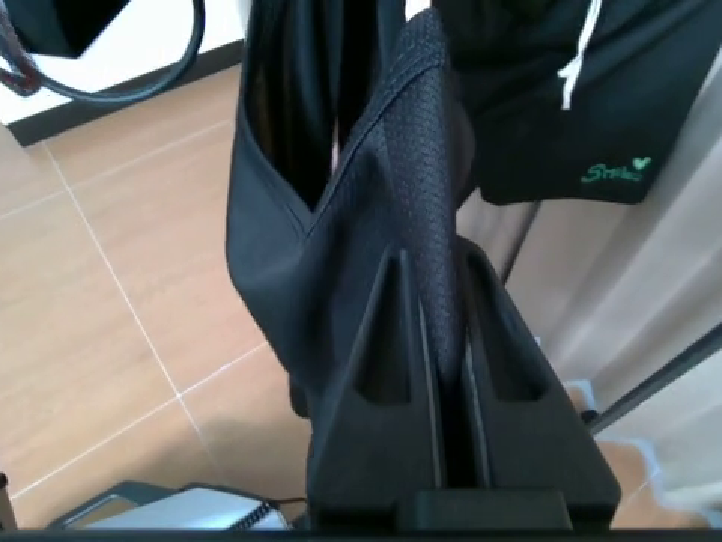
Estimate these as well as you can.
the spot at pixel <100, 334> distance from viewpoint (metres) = 1.240
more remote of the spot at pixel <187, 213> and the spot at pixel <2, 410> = spot at pixel <187, 213>
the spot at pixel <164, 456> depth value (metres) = 1.086
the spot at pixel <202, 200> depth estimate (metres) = 1.480
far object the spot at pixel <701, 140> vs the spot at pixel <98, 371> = spot at pixel <98, 371>
